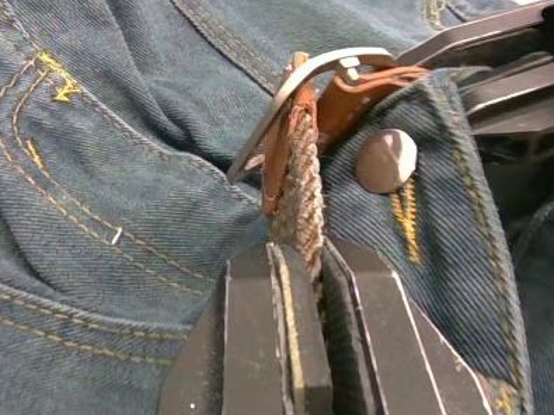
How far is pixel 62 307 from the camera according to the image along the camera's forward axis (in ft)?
0.460

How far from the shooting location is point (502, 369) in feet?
0.305

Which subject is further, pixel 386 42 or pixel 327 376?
pixel 386 42

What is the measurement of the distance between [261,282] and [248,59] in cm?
15.4

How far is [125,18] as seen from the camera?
0.193m

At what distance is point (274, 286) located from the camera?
7.1 centimetres

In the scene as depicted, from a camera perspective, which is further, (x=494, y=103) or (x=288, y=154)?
(x=494, y=103)

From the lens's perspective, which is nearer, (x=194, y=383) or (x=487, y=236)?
(x=194, y=383)

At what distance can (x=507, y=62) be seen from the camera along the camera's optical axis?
0.136 metres

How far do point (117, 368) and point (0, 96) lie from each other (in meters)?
0.085

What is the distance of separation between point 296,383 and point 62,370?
0.094m

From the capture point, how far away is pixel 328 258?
8.1 centimetres

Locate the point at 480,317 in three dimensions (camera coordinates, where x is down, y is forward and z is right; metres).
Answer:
(0.020, 0.097, 0.036)

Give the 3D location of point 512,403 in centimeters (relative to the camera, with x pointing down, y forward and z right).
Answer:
(3.3, 9.1, 4.0)

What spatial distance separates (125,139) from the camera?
16.8 cm

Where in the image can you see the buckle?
(303, 86)

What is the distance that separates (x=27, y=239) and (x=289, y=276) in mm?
98

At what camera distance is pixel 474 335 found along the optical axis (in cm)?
9.6

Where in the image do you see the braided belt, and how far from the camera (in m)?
[303,198], 0.092 m
